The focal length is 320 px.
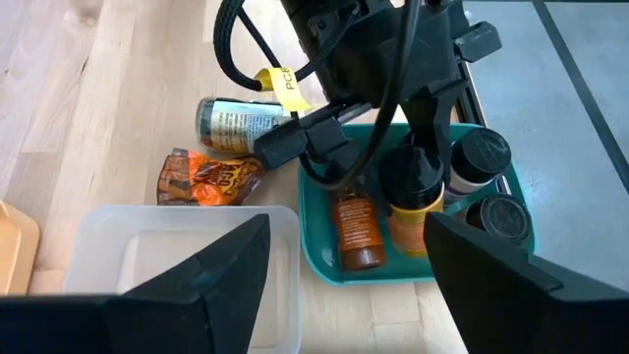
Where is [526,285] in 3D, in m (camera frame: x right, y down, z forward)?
(0.042, 0.021, 0.062)

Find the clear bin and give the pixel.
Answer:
(157, 252)

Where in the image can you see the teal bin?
[319,257]

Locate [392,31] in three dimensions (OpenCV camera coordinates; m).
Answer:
(0.040, -0.072, 0.159)

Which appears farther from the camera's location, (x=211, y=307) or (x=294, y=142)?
(x=294, y=142)

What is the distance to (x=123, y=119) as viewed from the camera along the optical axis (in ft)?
1.26

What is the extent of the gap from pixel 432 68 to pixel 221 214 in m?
0.21

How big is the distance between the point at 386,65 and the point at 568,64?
6.869 feet

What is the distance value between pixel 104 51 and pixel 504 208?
0.50 m

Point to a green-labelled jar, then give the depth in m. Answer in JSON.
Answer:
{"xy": [236, 124], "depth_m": 0.329}

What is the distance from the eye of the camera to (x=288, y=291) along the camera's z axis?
324 mm

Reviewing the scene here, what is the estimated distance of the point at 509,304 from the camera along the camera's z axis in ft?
0.22

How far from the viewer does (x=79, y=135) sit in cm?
37.1

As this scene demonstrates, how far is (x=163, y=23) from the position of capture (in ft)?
1.47

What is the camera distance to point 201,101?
336mm

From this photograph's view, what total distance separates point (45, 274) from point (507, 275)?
0.40m

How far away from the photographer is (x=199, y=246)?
0.33 metres

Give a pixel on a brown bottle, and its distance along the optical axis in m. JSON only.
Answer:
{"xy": [355, 231], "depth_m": 0.306}

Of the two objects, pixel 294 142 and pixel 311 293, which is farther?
pixel 311 293

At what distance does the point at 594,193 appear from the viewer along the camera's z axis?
4.541ft

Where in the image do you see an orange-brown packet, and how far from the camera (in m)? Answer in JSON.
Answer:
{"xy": [205, 182], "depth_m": 0.340}
